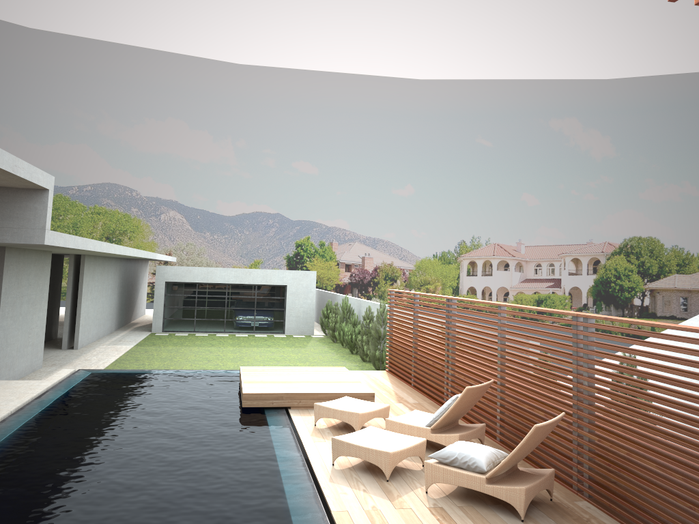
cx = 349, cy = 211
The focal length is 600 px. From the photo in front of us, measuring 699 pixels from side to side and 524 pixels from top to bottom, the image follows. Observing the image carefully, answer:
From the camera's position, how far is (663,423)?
475 centimetres

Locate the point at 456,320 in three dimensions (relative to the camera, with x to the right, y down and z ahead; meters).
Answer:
(1.63, 1.67, 9.23)

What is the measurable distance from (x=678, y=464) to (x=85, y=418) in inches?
277

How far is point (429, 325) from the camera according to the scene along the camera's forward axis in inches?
405

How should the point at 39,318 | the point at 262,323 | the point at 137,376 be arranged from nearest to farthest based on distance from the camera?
the point at 137,376 → the point at 39,318 → the point at 262,323

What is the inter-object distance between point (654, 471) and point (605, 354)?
1.04 metres

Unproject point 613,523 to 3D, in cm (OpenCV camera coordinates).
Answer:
(226, 268, 517)

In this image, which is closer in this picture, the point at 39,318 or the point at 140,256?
the point at 39,318

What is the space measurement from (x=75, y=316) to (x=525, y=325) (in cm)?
3132

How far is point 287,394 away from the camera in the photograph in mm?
9011

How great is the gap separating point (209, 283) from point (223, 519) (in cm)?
2143

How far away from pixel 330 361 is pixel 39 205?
10.5 m

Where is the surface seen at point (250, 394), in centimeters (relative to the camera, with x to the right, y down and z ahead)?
(-147, 270, 891)

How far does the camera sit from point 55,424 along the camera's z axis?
7766 millimetres

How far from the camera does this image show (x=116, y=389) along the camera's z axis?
10068mm

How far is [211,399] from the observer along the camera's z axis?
375 inches

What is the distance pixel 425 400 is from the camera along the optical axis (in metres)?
10.0

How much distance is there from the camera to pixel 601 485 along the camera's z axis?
555 centimetres

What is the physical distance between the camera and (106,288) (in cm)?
2279

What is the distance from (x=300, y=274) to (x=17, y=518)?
70.9 feet

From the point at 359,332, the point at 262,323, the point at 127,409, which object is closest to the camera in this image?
the point at 127,409

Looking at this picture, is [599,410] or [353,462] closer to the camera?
[599,410]
